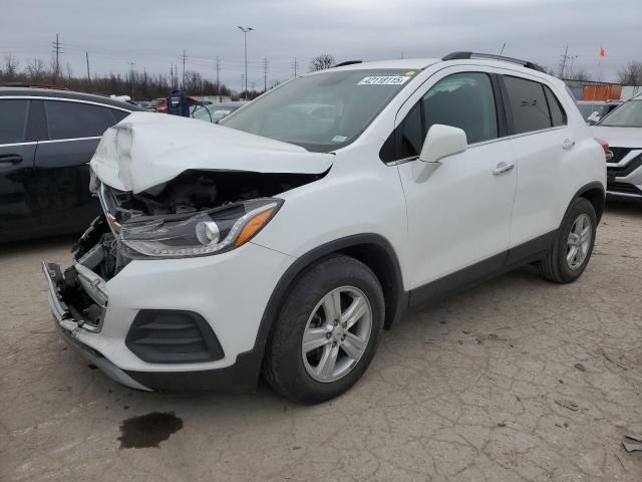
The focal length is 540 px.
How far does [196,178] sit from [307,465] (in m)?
1.44

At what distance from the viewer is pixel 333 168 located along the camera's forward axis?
8.88ft

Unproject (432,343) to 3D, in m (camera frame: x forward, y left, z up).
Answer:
(3.60, -0.75, -0.69)

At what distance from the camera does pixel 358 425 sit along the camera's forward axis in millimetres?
2695

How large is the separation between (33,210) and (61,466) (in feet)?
11.2

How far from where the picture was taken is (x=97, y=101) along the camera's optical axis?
556 cm

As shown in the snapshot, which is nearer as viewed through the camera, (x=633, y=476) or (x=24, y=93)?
(x=633, y=476)

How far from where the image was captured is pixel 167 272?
7.49 ft

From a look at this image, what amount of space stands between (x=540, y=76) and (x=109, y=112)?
418 cm

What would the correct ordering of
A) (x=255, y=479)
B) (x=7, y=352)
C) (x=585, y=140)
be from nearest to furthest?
(x=255, y=479) → (x=7, y=352) → (x=585, y=140)

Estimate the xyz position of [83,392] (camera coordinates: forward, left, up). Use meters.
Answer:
(2.96, 1.31, -0.83)

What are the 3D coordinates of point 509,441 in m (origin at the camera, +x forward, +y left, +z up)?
(2.58, -0.91, -0.96)

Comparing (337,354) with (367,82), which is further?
(367,82)

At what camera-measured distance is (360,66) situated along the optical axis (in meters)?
3.81

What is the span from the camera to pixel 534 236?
13.3 feet

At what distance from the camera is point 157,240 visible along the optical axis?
238 centimetres

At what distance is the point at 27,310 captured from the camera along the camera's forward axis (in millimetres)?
4020

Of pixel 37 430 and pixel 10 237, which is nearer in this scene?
pixel 37 430

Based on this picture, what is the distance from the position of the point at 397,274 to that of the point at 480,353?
0.93 metres

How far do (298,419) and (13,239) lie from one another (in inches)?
152

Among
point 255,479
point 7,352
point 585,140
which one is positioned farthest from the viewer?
point 585,140

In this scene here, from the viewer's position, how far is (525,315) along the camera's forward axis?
409 centimetres

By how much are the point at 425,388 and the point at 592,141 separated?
2894 millimetres
